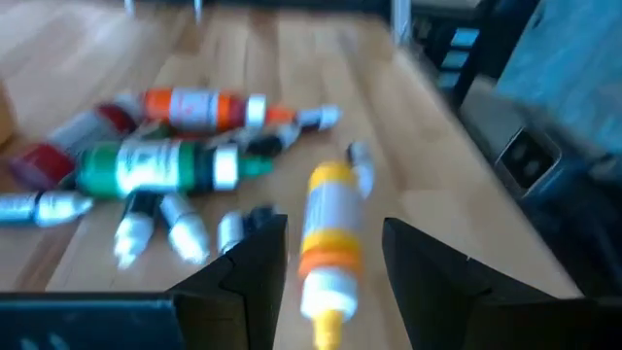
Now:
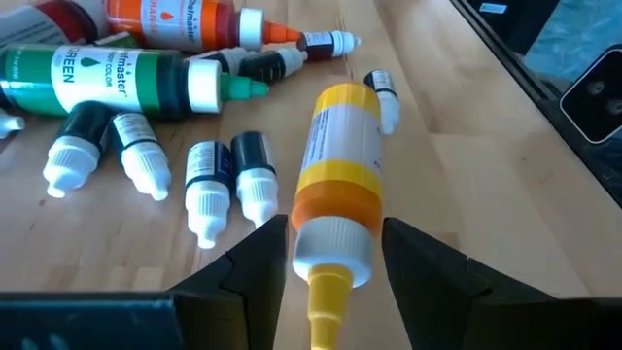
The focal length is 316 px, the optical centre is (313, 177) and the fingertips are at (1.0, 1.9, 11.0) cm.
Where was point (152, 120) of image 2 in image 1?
[188, 196]
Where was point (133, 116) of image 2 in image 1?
[176, 195]
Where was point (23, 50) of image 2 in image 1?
[96, 151]
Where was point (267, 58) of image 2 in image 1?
[270, 141]
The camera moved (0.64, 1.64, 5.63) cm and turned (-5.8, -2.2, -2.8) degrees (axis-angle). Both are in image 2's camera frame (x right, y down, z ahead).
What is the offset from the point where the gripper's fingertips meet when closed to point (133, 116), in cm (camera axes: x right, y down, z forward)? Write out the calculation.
Match in image 1: (176, 195)
Lens distortion: small
With the camera's turn undone = (176, 195) rotated by (5.8, 2.2, 2.8) degrees = (190, 157)
Shift in x = 190 − 133 = 57 px
Pixels from centre = 190 − 313 = -123 px
Depth = (focal length × move right − pixels from centre × move ahead) ÷ shift = (316 × 0.64 − (-123) × 5.63) ÷ 57 = (202.24 − (-692.49)) ÷ 57 = 894.73 ÷ 57 = 15.7 cm
Right of the camera = (x − centre x) × depth ÷ focal length = (133 − 313) × 15.7 ÷ 316 = -8.9 cm
Down from the camera = (y − centre y) × depth ÷ focal length = (116 − 177) × 15.7 ÷ 316 = -3.0 cm
From the fingertips = (right, down, depth) − fingertips = (-8.9, -3.0, 15.7) − (1.0, 1.9, 11.0) = (-9.9, -4.9, 4.7) cm
Would closing now pinch that exact spot? no
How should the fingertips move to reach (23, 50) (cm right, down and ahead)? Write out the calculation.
Match in image 1: (96, 151)
Lens distortion: small
With the camera's turn undone = (96, 151) rotated by (5.8, 2.2, 2.8) degrees = (113, 109)
Shift in x = 113 − 23 = 90 px
Pixels from centre = 113 − 313 = -200 px
Depth = (focal length × move right − pixels from centre × move ahead) ÷ shift = (316 × 0.64 − (-200) × 5.63) ÷ 90 = (202.24 − (-1126)) ÷ 90 = 1328.24 ÷ 90 = 14.8 cm
Right of the camera ≈ -13.7 cm
Down from the camera ≈ -6.1 cm
From the fingertips = (right, down, depth) − fingertips = (-13.7, -6.1, 14.8) − (1.0, 1.9, 11.0) = (-14.7, -8.0, 3.8) cm
Would closing now pinch that exact spot? no
